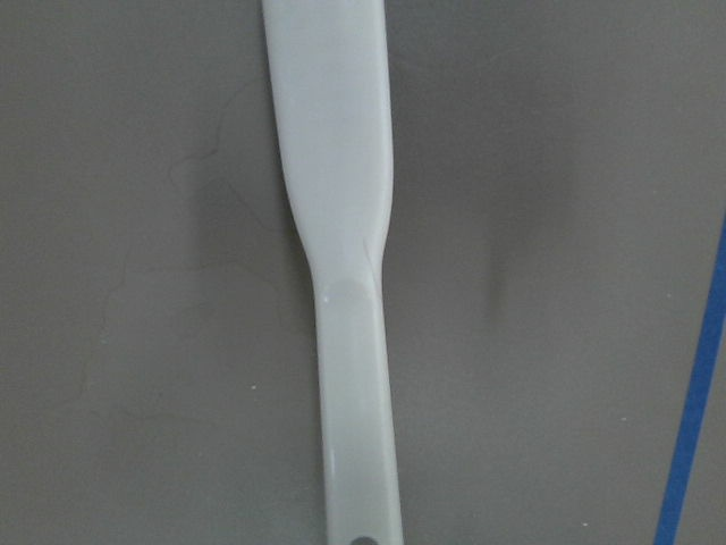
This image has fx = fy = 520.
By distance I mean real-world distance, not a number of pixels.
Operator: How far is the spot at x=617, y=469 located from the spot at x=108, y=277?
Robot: about 25.3 centimeters
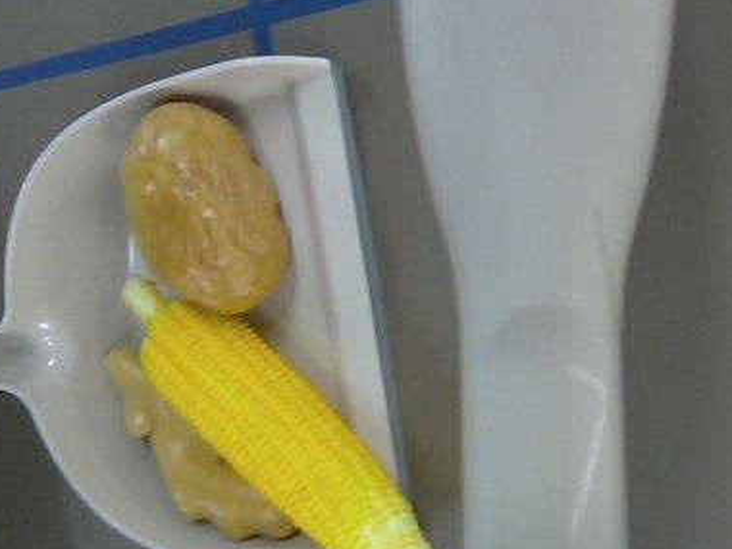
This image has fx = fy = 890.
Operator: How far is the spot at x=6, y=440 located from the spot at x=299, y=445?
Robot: about 28.5 centimeters
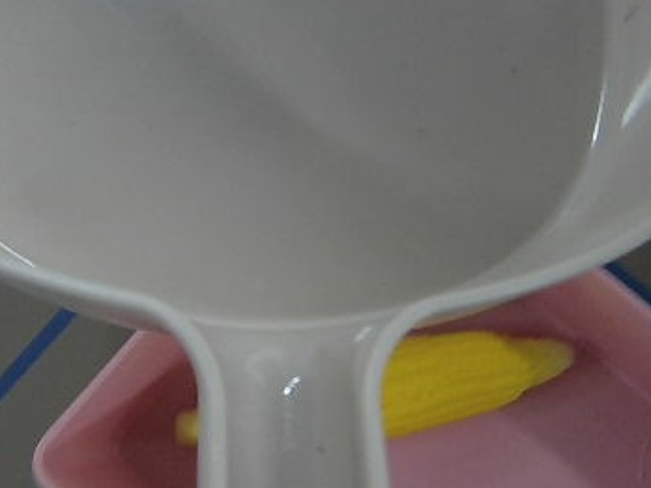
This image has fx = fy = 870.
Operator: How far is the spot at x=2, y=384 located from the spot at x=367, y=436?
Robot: about 43.3 centimeters
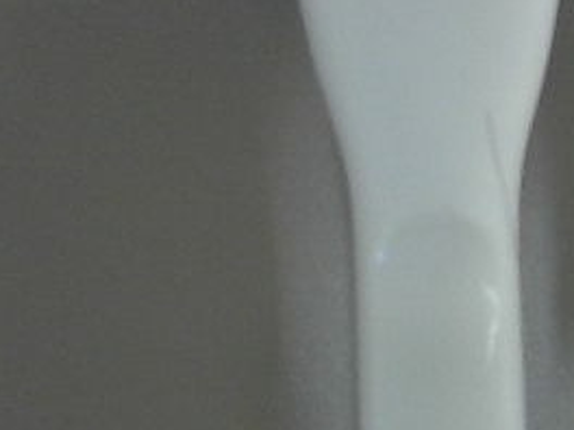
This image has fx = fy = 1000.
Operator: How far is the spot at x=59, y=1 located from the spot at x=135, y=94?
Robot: about 2.2 centimeters
